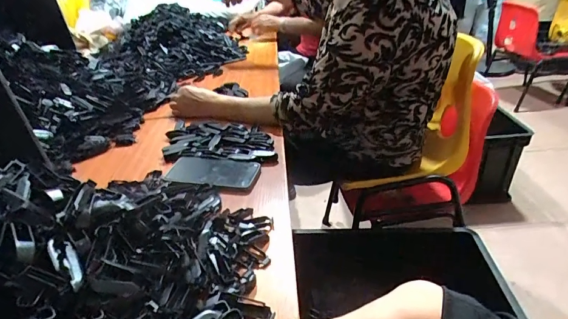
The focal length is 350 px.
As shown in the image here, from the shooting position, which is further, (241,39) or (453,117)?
(241,39)

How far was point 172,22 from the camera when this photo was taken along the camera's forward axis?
1333 mm

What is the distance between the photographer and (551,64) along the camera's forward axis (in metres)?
2.193

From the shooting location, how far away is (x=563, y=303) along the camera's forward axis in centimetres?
113.0

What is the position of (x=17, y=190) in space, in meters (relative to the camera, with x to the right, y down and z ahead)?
(-0.279, 0.032, 0.366)

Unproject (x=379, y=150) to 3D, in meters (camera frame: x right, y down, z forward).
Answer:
(0.228, -0.022, 0.833)

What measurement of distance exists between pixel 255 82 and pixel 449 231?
671 mm

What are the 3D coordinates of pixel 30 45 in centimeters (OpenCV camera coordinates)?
(-65.0, -29.4, 89.6)

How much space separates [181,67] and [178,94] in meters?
0.378

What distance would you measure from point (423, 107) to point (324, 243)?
41.7 centimetres

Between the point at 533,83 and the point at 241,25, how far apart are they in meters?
1.965

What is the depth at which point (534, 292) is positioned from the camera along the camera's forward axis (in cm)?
116.0

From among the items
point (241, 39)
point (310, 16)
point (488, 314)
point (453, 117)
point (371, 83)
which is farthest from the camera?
point (241, 39)

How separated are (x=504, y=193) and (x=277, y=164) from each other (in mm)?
1172

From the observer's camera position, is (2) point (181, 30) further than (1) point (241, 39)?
No

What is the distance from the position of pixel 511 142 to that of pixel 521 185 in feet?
0.783

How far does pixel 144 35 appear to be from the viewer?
1.340m

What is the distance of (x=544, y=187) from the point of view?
4.632ft

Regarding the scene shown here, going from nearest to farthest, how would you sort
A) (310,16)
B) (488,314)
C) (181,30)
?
(488,314), (310,16), (181,30)

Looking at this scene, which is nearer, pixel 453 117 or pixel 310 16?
pixel 453 117

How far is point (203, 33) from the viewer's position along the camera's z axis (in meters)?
1.376

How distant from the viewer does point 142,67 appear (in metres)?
1.093

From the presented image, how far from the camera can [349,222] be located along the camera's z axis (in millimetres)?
1351
